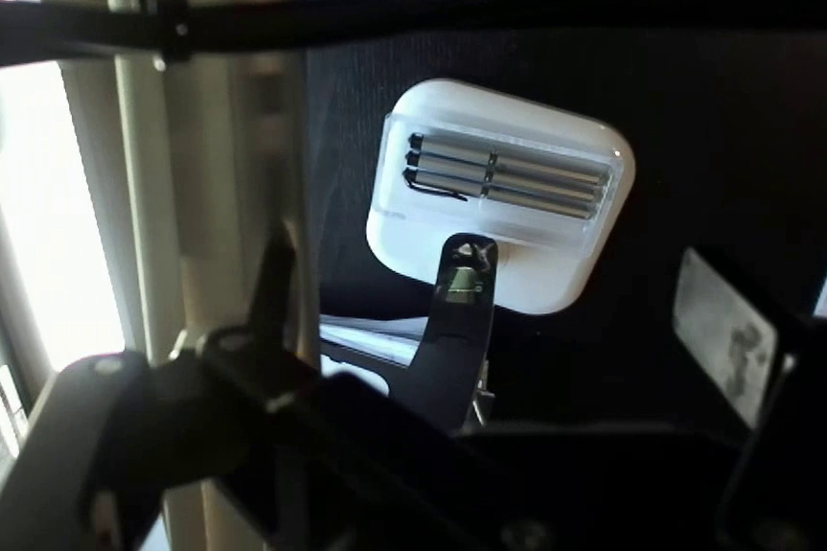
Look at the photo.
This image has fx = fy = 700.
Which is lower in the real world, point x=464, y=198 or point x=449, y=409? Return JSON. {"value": "point x=464, y=198"}
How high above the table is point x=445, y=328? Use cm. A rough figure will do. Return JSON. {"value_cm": 10}
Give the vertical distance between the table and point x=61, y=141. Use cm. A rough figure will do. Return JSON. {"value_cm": 5}
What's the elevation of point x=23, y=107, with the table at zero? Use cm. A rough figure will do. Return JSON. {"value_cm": 5}
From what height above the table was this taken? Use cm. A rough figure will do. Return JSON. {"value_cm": 47}
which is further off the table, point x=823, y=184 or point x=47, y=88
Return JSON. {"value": "point x=47, y=88"}
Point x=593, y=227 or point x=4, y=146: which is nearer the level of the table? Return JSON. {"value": "point x=593, y=227"}
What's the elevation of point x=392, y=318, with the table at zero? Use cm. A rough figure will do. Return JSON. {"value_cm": 0}
